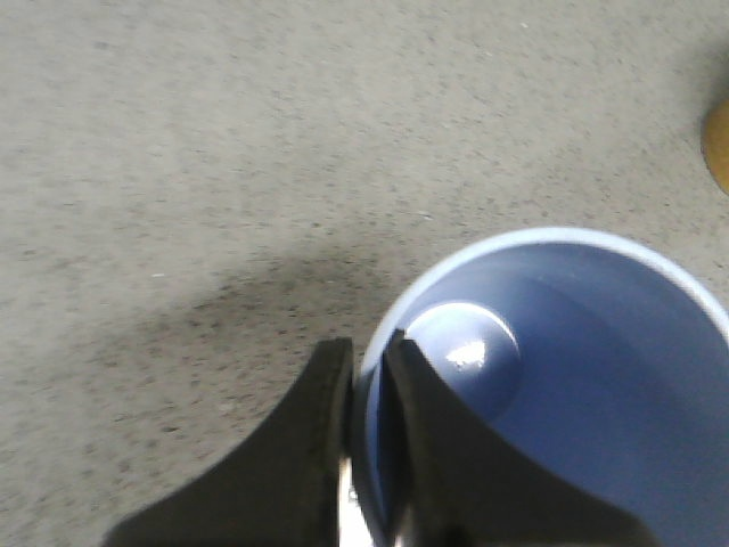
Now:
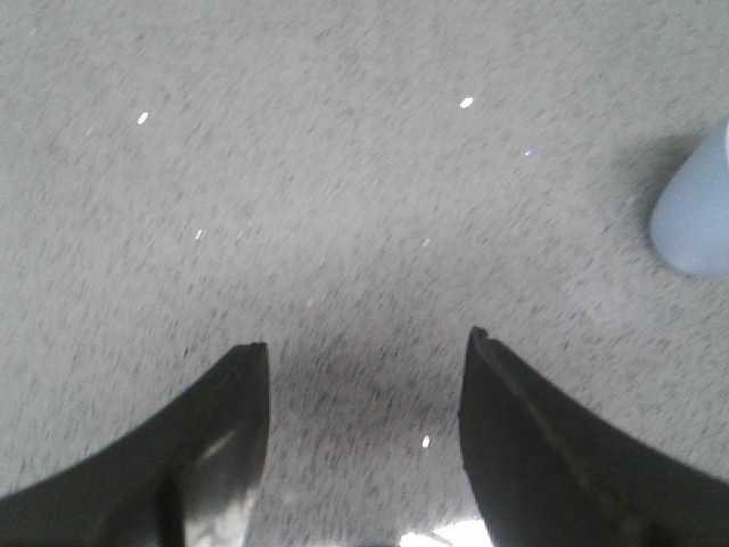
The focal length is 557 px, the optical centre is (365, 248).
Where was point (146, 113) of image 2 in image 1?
out of view
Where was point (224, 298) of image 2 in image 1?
out of view
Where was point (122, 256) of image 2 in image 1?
out of view
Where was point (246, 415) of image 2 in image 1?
on the gripper
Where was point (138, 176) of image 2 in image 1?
out of view
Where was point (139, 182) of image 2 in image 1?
out of view
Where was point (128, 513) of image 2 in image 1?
on the gripper
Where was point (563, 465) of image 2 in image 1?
on the gripper
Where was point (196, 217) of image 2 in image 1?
out of view
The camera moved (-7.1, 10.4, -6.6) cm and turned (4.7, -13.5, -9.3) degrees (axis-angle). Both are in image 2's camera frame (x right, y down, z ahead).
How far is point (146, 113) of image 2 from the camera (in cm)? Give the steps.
Same point in image 1: out of view, so can't triangulate
Depth ~ 37.1 cm
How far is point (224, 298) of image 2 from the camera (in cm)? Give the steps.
Same point in image 1: out of view, so can't triangulate
Depth ~ 32.9 cm
